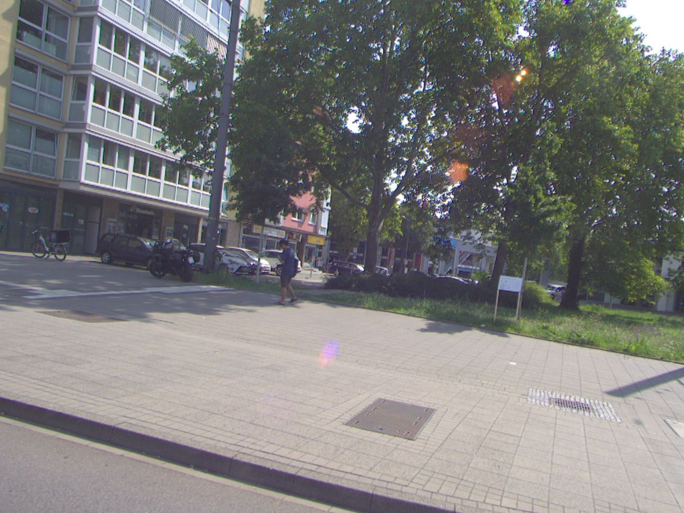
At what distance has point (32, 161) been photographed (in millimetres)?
25558

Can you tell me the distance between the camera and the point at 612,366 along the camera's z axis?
10306 mm

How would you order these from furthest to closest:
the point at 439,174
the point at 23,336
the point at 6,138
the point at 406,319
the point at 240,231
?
the point at 240,231 > the point at 439,174 > the point at 6,138 > the point at 406,319 > the point at 23,336

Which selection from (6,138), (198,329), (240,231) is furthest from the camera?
(240,231)

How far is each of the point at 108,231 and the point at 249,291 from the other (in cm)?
1673

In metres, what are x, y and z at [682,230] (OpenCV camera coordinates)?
(20.95, -1.54, 31.48)

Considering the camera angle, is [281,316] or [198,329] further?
[281,316]

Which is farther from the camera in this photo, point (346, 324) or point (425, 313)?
point (425, 313)

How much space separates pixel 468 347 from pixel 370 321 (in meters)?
2.91

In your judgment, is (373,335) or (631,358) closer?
(373,335)

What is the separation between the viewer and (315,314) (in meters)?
12.8

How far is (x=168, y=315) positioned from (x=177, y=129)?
1334 cm

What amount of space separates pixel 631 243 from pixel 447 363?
32.9 meters

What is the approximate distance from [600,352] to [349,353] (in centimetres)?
672

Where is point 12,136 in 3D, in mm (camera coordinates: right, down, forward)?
(-14659, -5140, 24733)

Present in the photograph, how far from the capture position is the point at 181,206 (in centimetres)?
3278

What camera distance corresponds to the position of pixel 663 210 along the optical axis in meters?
28.5

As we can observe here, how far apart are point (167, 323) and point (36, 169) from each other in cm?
2023

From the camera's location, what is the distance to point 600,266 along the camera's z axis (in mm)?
36701

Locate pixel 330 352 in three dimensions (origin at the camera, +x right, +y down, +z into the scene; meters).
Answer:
(-0.18, 1.52, 8.68)

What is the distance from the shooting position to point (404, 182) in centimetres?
2897

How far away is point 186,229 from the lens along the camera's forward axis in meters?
35.6

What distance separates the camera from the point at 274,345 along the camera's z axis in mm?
8722
